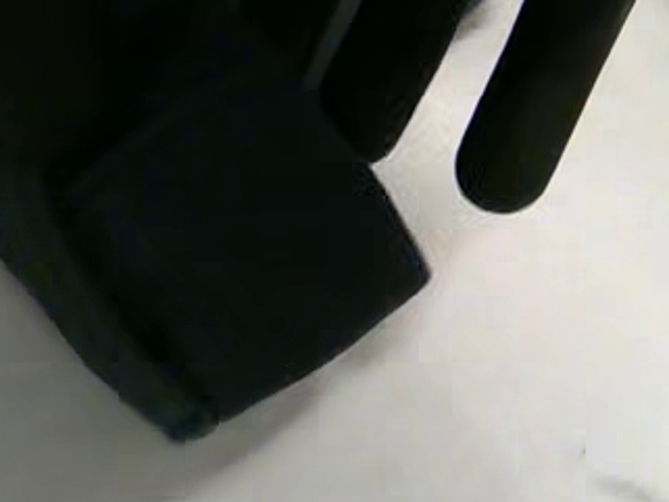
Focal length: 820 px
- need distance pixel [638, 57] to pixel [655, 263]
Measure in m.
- 0.160 m
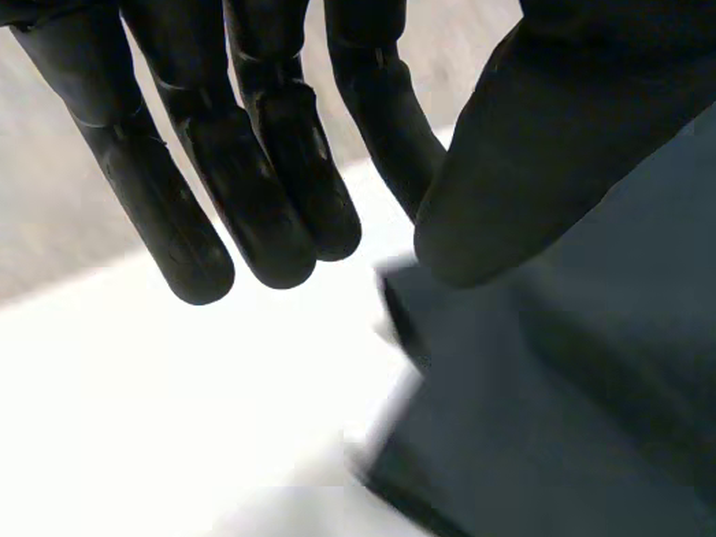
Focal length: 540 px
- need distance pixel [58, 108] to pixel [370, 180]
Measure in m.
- 0.318 m
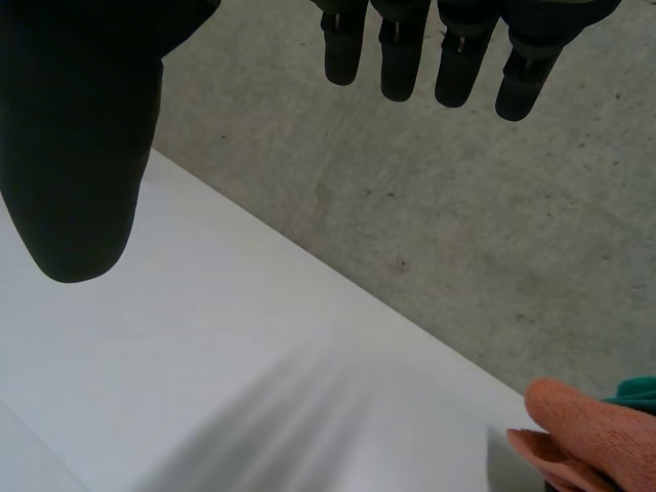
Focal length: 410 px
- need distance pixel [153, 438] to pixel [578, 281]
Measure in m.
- 0.601 m
